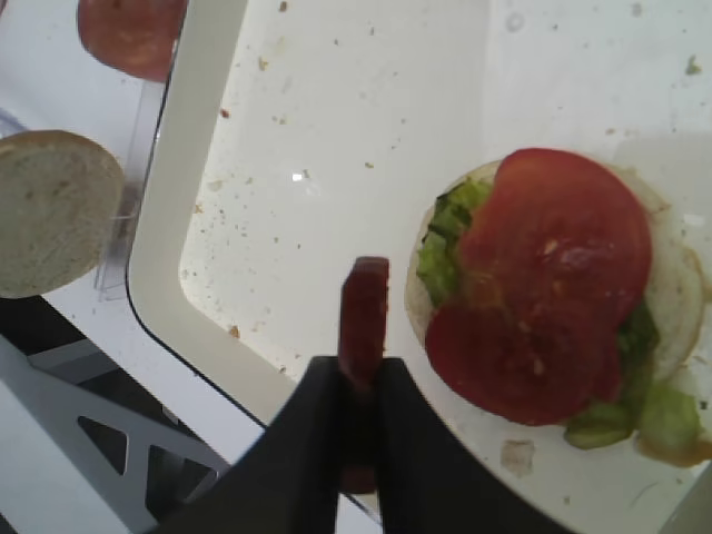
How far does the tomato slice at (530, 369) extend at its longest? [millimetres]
55 mm
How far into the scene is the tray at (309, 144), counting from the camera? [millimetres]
228 mm
